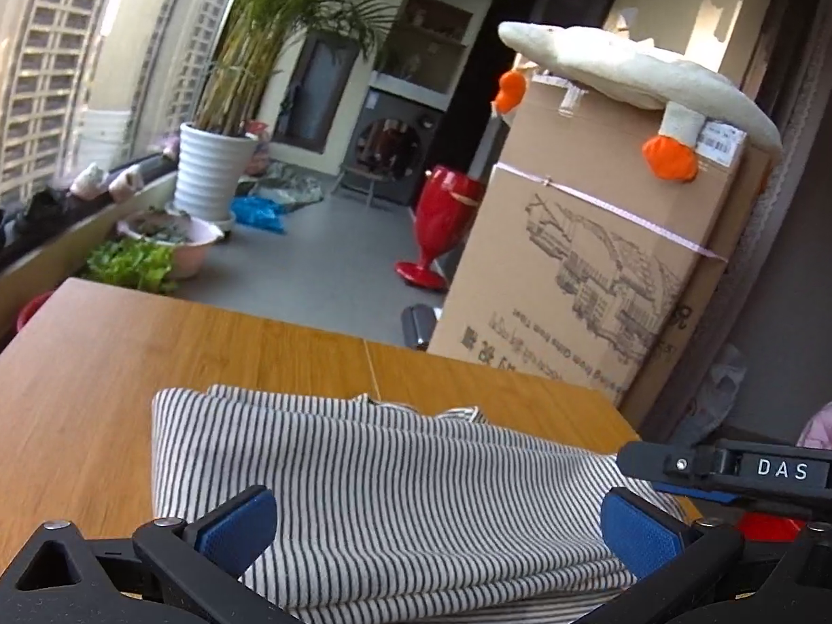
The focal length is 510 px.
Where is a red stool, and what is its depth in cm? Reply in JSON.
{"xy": [442, 223], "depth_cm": 208.6}
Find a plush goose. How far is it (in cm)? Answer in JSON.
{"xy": [631, 81], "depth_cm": 63.8}
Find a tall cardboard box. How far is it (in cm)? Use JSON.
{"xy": [598, 273], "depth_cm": 80.9}
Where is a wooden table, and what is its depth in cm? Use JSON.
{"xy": [96, 355], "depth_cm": 28.0}
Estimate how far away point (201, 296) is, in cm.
146.9
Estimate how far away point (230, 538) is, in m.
0.104
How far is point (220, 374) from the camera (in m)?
0.319
